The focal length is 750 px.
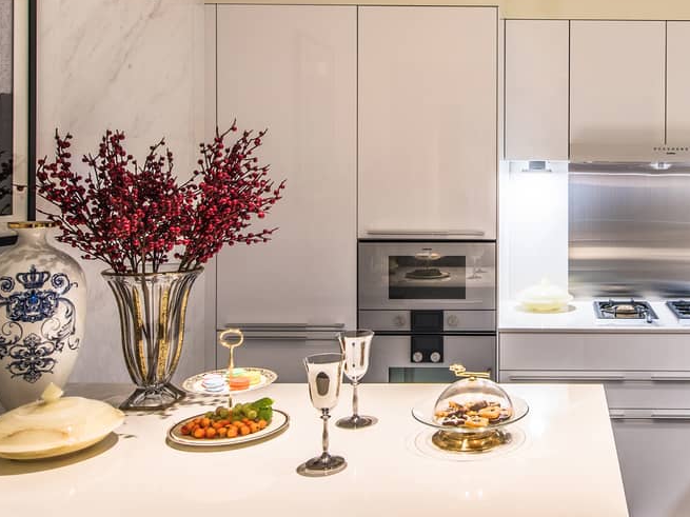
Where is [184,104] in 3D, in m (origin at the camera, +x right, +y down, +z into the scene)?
(-0.61, -0.62, 3.14)

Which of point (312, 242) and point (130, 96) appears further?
point (312, 242)

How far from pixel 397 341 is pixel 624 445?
1.05 m

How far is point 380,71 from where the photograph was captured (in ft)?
10.3

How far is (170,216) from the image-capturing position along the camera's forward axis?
6.08 ft

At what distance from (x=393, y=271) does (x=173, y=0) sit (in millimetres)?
1366

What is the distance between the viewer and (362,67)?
3.17 meters

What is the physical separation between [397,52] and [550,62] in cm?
73

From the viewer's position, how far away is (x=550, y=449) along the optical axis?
1588mm

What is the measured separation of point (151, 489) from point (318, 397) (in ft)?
1.11

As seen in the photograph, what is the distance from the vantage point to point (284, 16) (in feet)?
10.6

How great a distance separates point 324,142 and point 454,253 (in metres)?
0.72

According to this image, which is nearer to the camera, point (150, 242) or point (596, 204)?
point (150, 242)

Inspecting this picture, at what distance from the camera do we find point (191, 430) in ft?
5.74

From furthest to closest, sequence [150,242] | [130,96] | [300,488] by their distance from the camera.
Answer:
[130,96] > [150,242] > [300,488]

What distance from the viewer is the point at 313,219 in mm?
3261

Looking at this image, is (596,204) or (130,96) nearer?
(130,96)

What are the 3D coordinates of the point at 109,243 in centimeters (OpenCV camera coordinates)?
(-53, -4, 190)

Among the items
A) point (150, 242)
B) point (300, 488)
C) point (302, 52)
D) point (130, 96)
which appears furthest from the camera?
point (302, 52)

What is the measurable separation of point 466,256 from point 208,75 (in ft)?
4.35

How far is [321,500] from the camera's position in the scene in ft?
4.68

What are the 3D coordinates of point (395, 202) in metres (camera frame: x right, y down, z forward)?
(0.23, -0.24, 3.20)

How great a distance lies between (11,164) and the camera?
7.02 feet
